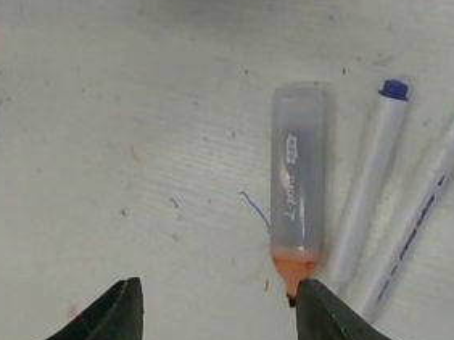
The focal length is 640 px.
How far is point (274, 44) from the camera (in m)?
0.29
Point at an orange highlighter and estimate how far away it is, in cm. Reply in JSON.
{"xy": [298, 105], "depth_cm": 28.1}
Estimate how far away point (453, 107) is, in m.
0.27
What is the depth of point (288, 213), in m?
0.29
